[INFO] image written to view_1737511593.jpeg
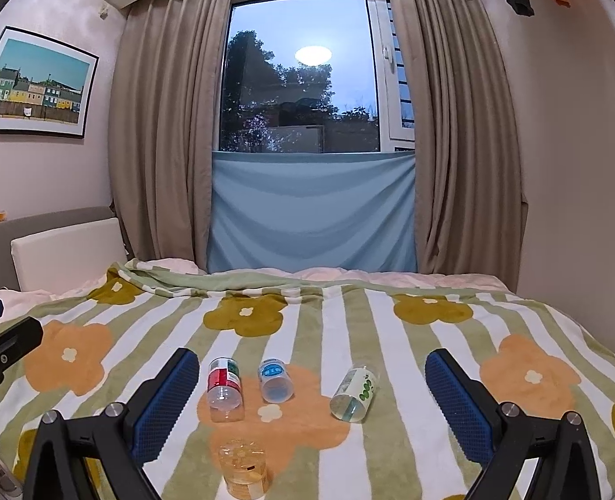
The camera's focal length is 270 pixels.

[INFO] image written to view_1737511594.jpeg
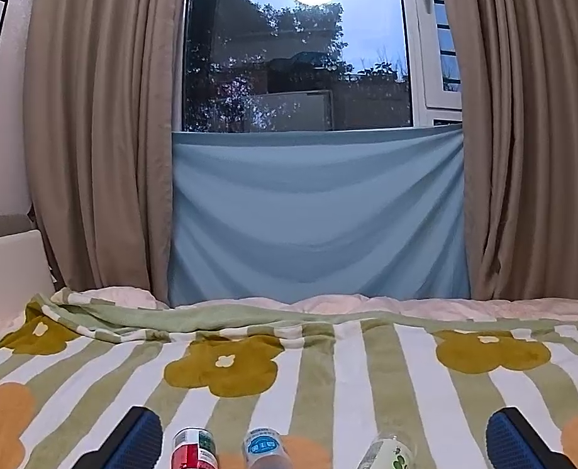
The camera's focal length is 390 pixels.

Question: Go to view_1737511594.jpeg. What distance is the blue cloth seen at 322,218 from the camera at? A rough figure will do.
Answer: Measured from the camera, the blue cloth seen at 322,218 is 1347 millimeters away.

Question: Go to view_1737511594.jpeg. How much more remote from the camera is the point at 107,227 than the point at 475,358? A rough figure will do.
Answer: The additional distance from the camera to the point at 107,227, beyond the point at 475,358, is 533 millimeters.

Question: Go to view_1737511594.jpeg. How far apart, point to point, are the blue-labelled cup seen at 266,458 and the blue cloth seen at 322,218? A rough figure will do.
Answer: Measured in 3D, the distance from the blue-labelled cup seen at 266,458 to the blue cloth seen at 322,218 is 998 millimeters.

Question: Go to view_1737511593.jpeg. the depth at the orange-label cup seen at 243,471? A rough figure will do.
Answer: The distance from the camera to the orange-label cup seen at 243,471 comes out to 226 millimeters.

